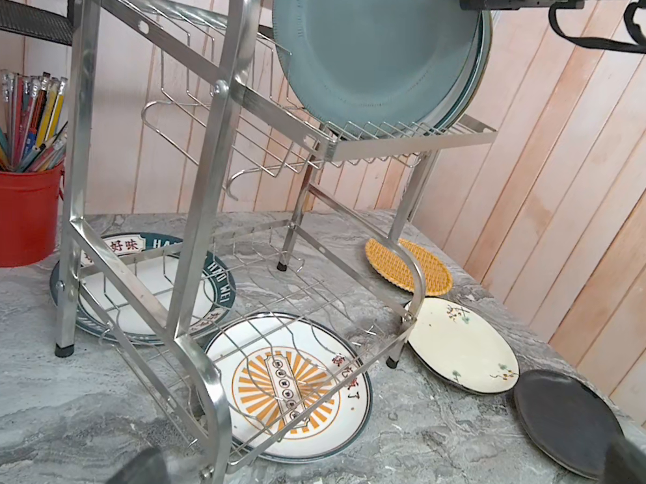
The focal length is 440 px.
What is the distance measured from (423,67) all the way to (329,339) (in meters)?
0.35

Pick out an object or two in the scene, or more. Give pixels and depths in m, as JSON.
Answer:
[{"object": "blue-grey plate", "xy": [367, 11], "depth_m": 0.413}, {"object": "steel dish rack", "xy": [177, 86], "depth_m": 0.690}]

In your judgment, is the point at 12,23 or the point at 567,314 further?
the point at 567,314

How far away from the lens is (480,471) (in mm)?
503

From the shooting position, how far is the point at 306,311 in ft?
2.13

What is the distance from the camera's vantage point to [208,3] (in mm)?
651

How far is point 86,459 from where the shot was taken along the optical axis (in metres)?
0.41

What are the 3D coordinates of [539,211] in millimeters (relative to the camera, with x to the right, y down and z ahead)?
(451, -58, 851)

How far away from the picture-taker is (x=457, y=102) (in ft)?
1.28

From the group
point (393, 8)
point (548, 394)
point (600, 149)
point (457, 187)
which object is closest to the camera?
point (393, 8)

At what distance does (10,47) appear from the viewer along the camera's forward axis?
56.8cm

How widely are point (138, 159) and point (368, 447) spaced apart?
1.695ft

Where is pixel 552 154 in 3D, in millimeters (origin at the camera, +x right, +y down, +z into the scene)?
(467, -164, 822)

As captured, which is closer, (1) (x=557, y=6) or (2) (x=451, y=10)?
(1) (x=557, y=6)

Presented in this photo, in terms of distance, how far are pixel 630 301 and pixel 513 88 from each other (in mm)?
461

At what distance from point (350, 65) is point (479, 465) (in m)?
0.45

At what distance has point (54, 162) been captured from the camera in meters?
0.54

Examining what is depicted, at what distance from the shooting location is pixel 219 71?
0.26 m
